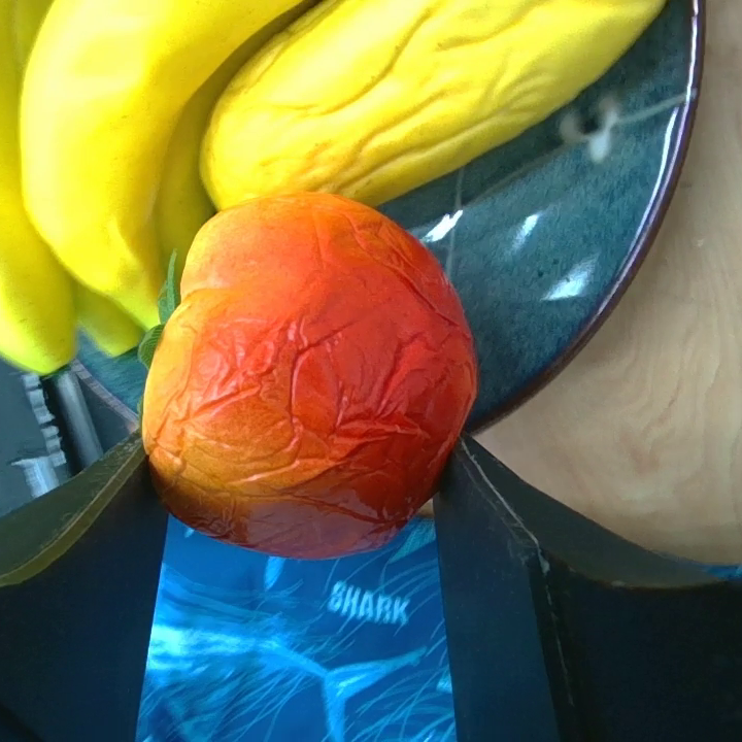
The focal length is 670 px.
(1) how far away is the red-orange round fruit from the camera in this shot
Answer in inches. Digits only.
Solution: 4.4
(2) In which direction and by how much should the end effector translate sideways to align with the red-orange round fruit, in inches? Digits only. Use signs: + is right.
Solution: 0.1
